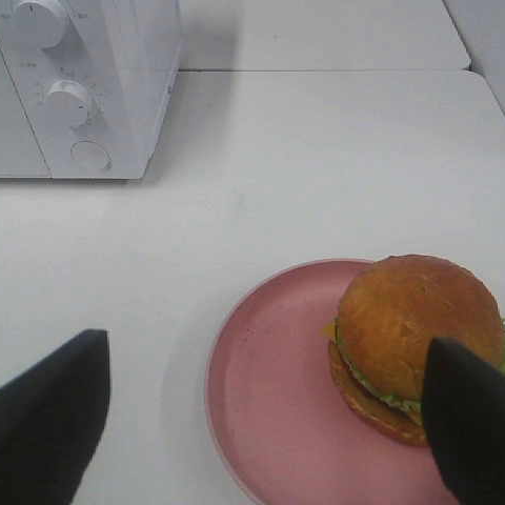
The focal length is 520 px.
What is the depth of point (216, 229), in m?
0.50
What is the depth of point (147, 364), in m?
0.40
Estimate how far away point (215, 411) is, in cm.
35.2
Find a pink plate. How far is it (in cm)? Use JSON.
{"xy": [283, 411], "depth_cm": 36.2}
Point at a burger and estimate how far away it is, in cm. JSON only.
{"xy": [417, 341], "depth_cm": 29.4}
